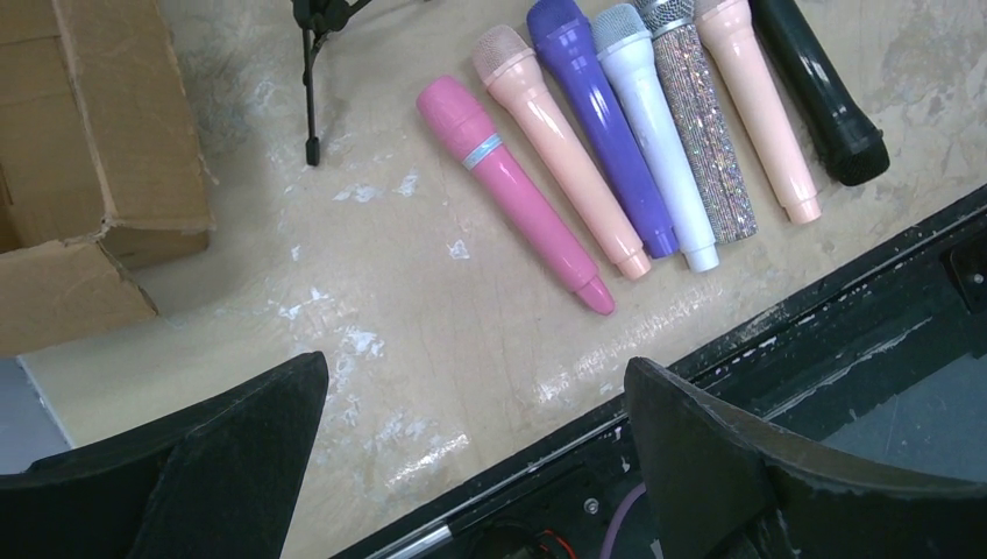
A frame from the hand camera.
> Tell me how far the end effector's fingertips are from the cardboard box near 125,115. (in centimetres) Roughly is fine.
roughly 27 cm
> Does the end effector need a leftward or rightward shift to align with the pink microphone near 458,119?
left
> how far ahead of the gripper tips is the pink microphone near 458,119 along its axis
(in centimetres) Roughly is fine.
roughly 27 cm
